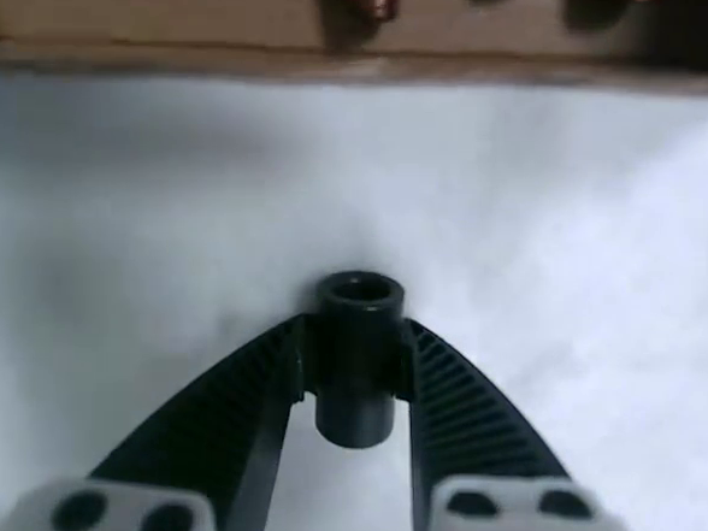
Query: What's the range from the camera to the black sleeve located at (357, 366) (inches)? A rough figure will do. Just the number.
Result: 5
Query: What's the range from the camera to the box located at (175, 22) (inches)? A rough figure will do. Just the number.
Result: 4
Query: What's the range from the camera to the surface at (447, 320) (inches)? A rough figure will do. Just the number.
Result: 5
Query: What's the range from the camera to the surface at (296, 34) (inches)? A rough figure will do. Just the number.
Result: 4
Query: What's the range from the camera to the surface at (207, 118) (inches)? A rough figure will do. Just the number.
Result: 4
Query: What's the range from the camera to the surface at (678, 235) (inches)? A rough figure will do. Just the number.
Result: 4
